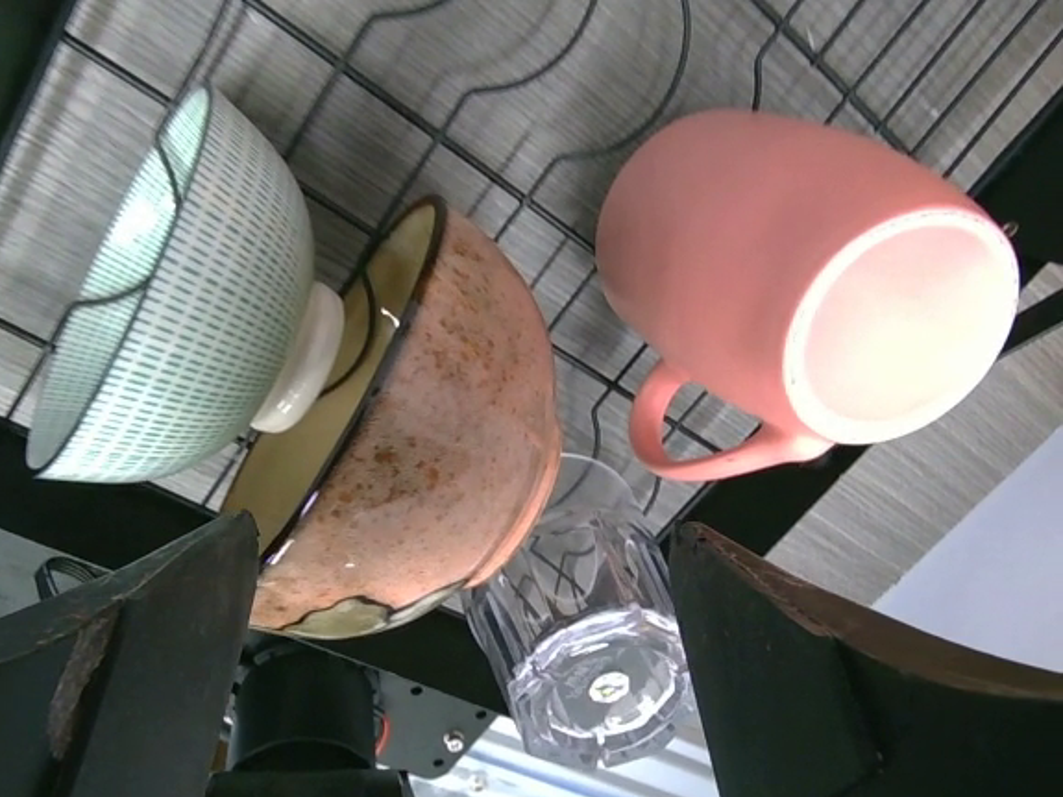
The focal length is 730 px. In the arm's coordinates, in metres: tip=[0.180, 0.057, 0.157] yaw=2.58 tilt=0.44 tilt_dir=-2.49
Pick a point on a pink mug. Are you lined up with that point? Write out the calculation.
Pink mug: at (801, 272)
Going straight down, the gripper lands at: (453, 504)
Gap right in the image ≈ 0.078 m
Gap up in the image ≈ 0.047 m
Image right, in the arm's axes = (cos(yaw), sin(yaw)) = (cos(2.58), sin(2.58)) = (-0.846, 0.533)
Image up, in the arm's axes = (-sin(yaw), cos(yaw)) = (-0.533, -0.846)
Move = gap right × image right + gap up × image up = 0.078 × (-0.846, 0.533) + 0.047 × (-0.533, -0.846) = (-0.091, 0.002) m
Goal = tip + move = (0.180, 0.057) + (-0.091, 0.002) = (0.089, 0.059) m
Length of the move = √((-0.091)² + 0.002²) = 0.091 m
Lined up (within 0.02 m)? 0.091 ≥ 0.02, so no
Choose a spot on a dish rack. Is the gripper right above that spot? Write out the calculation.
Dish rack: at (511, 110)
Going straight down, the gripper lands at: (453, 504)
Gap right in the image ≈ 0.037 m
Gap up in the image ≈ 0.074 m
Image right, in the arm's axes = (cos(yaw), sin(yaw)) = (cos(2.58), sin(2.58)) = (-0.846, 0.533)
Image up, in the arm's axes = (-sin(yaw), cos(yaw)) = (-0.533, -0.846)
Move = gap right × image right + gap up × image up = 0.037 × (-0.846, 0.533) + 0.074 × (-0.533, -0.846) = (-0.071, -0.043) m
Goal = tip + move = (0.180, 0.057) + (-0.071, -0.043) = (0.109, 0.014) m
Length of the move = √((-0.071)² + (-0.043)²) = 0.083 m
Lined up (within 0.02 m)? 0.083 ≥ 0.02, so no
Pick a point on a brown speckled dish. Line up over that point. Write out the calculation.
Brown speckled dish: at (440, 452)
Going straight down, the gripper lands at: (453, 504)
Gap right in the image ≈ -0.003 m
Gap up in the image ≈ 0.012 m
Image right, in the arm's axes = (cos(yaw), sin(yaw)) = (cos(2.58), sin(2.58)) = (-0.846, 0.533)
Image up, in the arm's axes = (-sin(yaw), cos(yaw)) = (-0.533, -0.846)
Move = gap right × image right + gap up × image up = -0.003 × (-0.846, 0.533) + 0.012 × (-0.533, -0.846) = (-0.004, -0.012) m
Goal = tip + move = (0.180, 0.057) + (-0.004, -0.012) = (0.176, 0.045) m
Length of the move = √((-0.004)² + (-0.012)²) = 0.013 m
Lined up before moving (within 0.02 m)? 0.013 < 0.02, so yes
